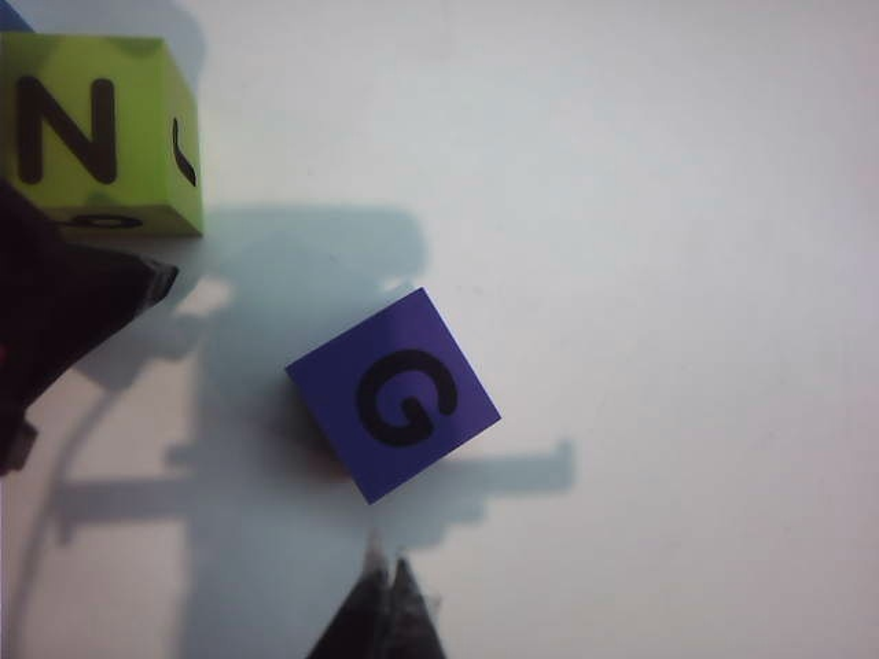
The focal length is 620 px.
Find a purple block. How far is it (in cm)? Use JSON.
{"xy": [392, 390], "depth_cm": 19.7}
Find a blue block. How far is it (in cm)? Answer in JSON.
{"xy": [10, 21], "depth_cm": 18.6}
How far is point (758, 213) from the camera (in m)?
0.280
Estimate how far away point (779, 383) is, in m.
0.280
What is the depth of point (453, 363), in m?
0.201
